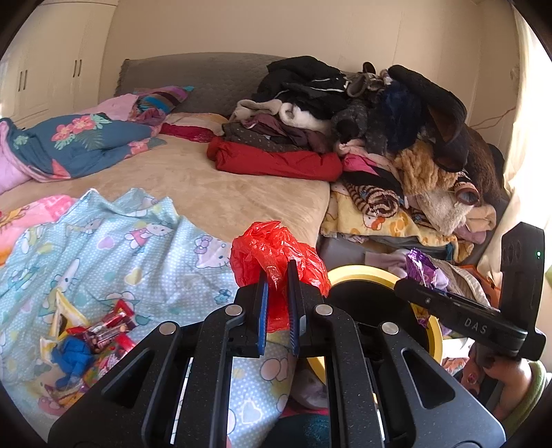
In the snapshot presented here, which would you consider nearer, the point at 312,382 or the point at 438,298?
the point at 438,298

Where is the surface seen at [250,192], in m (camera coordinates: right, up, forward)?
(-0.075, 0.080, 0.630)

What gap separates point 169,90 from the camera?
1199 millimetres

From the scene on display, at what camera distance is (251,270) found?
0.393 ft

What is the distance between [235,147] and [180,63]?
125.7 centimetres

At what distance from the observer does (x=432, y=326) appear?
0.269 m

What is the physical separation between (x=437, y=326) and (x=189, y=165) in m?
0.875

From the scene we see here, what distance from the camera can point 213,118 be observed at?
1206 millimetres

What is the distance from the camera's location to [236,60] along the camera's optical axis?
119.0 centimetres

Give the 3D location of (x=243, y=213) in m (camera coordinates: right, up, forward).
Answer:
(-0.081, 0.015, 0.527)

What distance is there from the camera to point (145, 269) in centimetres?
29.6

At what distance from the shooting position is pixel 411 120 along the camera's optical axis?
644 mm

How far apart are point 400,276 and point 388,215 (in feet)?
0.965

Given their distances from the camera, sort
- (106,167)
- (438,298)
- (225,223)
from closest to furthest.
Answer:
(438,298) → (225,223) → (106,167)

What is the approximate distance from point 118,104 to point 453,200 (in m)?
1.812

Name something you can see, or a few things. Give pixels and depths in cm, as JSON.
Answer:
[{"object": "red plastic bag", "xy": [276, 255], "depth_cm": 11.9}, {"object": "bin", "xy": [358, 273], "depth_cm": 37.3}, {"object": "blue blanket", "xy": [120, 248], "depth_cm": 30.7}]

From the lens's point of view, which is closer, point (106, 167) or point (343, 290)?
point (343, 290)

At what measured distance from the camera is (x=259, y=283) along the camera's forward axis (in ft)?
0.317
